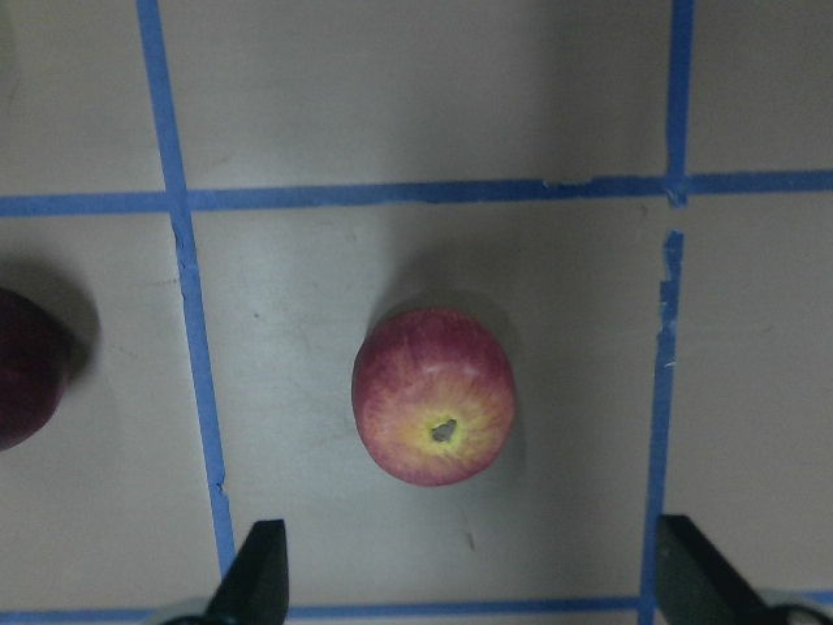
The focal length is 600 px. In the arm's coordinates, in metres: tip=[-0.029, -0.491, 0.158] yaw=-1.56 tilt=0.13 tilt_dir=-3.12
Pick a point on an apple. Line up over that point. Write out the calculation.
Apple: pixel (432, 371)
Where the gripper would land: (451, 403)
Offset right in the picture ≈ -0.007 m
Offset up in the picture ≈ 0.013 m
Picture right, in the arm's axes = (cos(yaw), sin(yaw)) = (cos(-1.56), sin(-1.56)) = (0.011, -1.000)
Picture up, in the arm's axes = (-sin(yaw), cos(yaw)) = (1.000, 0.011)
Move = offset right · picture right + offset up · picture up = -0.007 · (0.011, -1.000) + 0.013 · (1.000, 0.011) = (0.013, 0.007) m
Target = tip + move = (-0.029, -0.491) + (0.013, 0.007) = (-0.016, -0.484) m
Distance to move = √(0.013² + 0.007²) = 0.015 m
Lined up before the move (within 0.02 m)? 0.015 < 0.02, so yes
